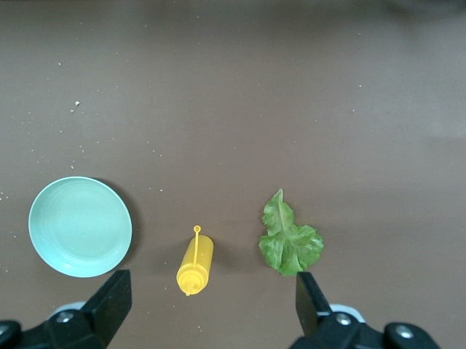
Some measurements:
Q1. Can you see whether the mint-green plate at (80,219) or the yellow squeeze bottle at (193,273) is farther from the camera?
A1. The mint-green plate

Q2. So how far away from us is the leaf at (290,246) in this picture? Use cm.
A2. 54.8 centimetres

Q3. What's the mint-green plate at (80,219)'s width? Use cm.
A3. 19.5 centimetres

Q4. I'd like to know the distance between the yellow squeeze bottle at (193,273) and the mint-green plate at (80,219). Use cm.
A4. 28.5 centimetres

